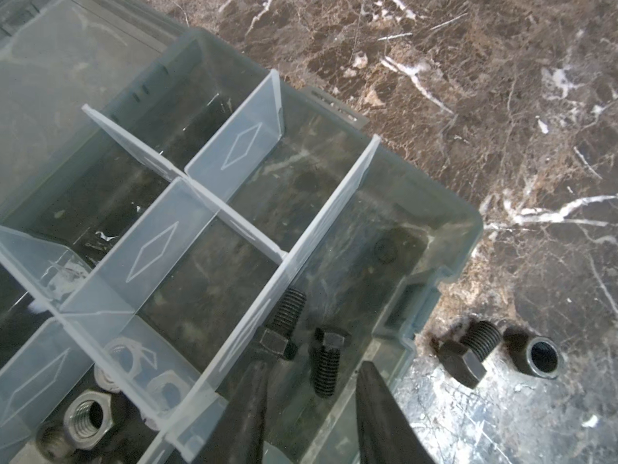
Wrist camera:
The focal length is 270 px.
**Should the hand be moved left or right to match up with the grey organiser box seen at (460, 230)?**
Right

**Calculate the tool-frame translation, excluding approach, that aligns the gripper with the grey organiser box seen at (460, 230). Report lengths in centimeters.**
Right by 7.7 centimeters; up by 2.3 centimeters

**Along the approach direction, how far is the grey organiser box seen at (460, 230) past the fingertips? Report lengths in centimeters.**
Approx. 6.0 centimeters

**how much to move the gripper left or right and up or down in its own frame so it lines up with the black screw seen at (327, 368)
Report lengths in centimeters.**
Right by 0.8 centimeters; down by 3.9 centimeters

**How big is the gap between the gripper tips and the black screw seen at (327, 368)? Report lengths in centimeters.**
Approx. 5.1 centimeters

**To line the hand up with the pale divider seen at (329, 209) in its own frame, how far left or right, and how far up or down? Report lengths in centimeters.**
Right by 0.9 centimeters; up by 3.6 centimeters

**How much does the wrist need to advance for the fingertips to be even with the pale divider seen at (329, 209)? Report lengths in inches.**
Approx. 2.1 inches

